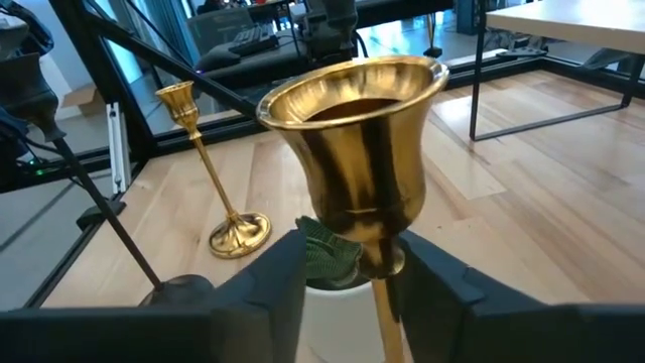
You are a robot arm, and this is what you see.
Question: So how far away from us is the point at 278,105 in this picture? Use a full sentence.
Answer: The point at 278,105 is at a depth of 7.0 cm.

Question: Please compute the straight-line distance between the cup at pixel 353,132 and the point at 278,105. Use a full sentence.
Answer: The real-world distance between the cup at pixel 353,132 and the point at 278,105 is approximately 2.2 cm.

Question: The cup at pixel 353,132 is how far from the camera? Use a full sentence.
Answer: The distance from the camera to the cup at pixel 353,132 comes out to 5.6 cm.

